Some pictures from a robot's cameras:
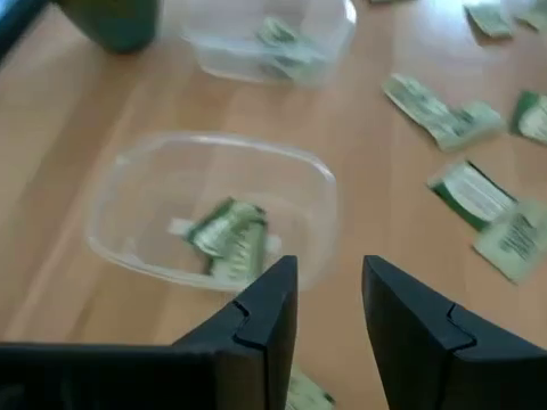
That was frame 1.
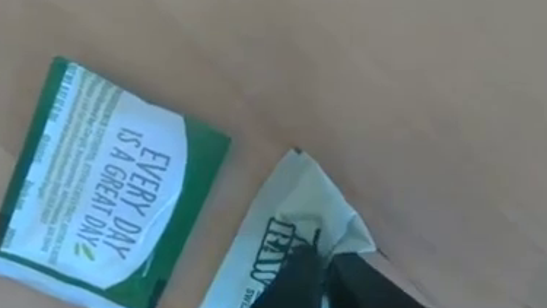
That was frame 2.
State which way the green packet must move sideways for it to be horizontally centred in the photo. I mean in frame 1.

Left

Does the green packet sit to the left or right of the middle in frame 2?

Left

